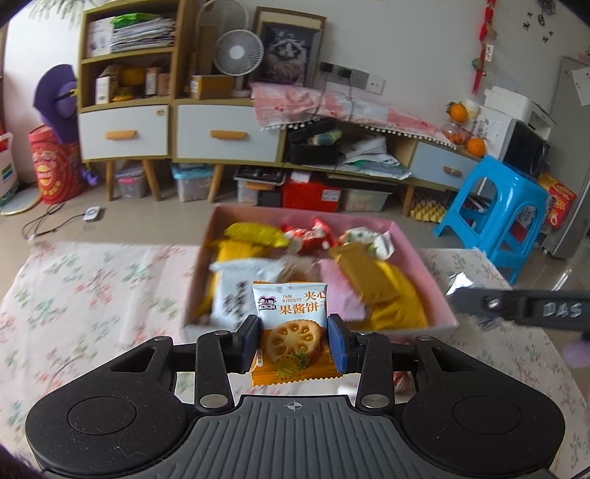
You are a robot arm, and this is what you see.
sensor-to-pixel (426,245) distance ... 42.6 in
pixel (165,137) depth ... 31.8 in
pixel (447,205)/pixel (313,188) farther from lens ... pixel (447,205)
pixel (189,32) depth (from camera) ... 26.2 in
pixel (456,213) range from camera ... 41.0 in
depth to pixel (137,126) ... 29.7 in
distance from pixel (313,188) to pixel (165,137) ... 23.1 in
